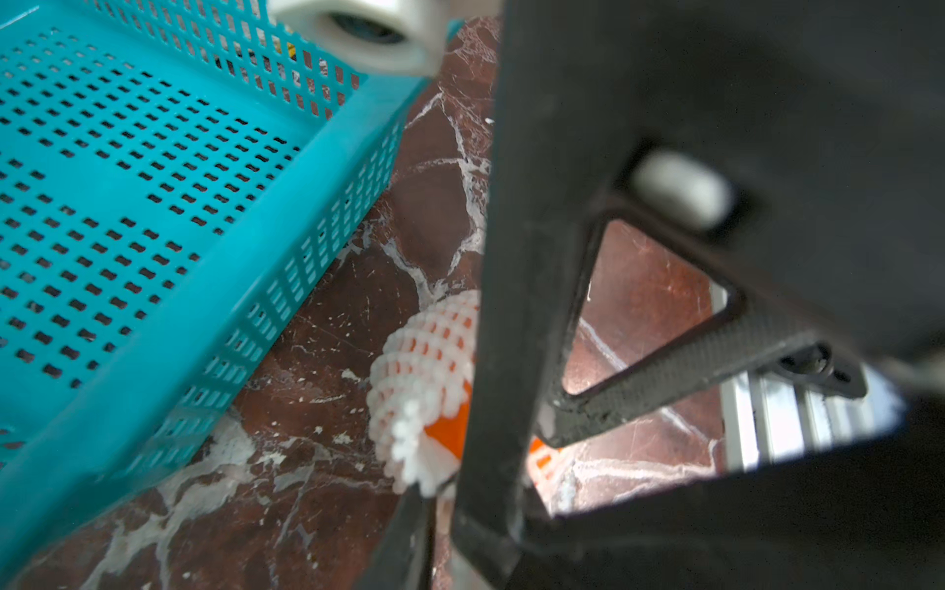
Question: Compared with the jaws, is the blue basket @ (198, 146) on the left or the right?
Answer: The blue basket @ (198, 146)? left.

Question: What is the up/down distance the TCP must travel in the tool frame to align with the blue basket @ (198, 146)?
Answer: 7.2 cm up relative to the gripper axis.

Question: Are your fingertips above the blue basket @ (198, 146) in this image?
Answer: No.

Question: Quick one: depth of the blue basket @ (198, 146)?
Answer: Roughly 21.1 cm.

